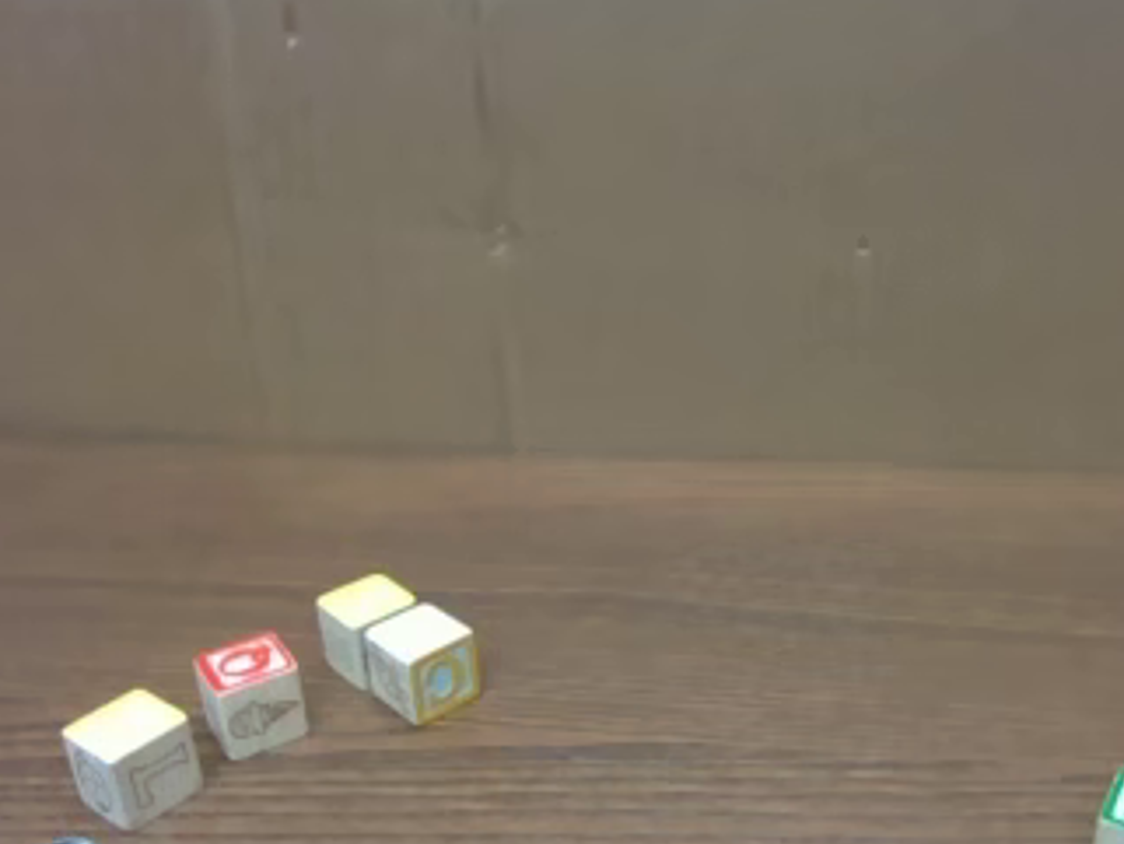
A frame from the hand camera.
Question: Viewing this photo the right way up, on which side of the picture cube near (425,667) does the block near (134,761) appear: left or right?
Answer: left

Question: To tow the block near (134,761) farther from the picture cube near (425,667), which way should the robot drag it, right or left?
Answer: left

